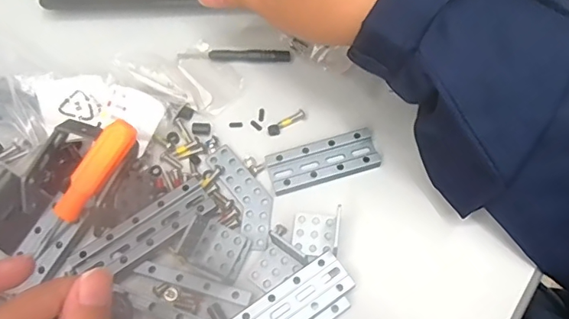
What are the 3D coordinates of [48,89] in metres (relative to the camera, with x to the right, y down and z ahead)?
(-0.140, -0.041, 0.297)

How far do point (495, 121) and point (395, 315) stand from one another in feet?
0.37

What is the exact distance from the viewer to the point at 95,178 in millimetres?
258

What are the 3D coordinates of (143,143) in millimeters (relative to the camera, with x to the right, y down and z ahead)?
(-81, -9, 284)

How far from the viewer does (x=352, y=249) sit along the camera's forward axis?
0.883ft

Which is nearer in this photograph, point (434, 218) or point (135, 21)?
point (434, 218)

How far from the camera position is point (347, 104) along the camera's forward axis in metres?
0.30

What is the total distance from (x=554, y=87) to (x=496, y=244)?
9.4cm

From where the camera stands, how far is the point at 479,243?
26.8 cm

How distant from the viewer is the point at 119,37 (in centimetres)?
33.4

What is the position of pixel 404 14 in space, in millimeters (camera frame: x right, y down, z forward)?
(54, -64, 219)

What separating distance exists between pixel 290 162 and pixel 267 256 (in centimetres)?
5.7

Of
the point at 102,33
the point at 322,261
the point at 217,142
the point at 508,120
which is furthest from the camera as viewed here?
the point at 102,33

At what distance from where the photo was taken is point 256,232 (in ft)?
0.91

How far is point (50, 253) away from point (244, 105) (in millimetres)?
139

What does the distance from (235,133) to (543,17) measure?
6.84 inches

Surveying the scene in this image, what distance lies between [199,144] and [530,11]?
0.19 m

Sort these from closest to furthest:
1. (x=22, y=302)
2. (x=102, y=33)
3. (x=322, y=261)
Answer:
(x=22, y=302) → (x=322, y=261) → (x=102, y=33)

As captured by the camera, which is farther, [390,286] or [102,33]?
[102,33]

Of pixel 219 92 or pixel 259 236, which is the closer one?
pixel 259 236

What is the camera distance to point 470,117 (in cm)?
21.3

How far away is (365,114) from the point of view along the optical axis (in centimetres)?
30.1

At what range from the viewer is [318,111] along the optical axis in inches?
12.01
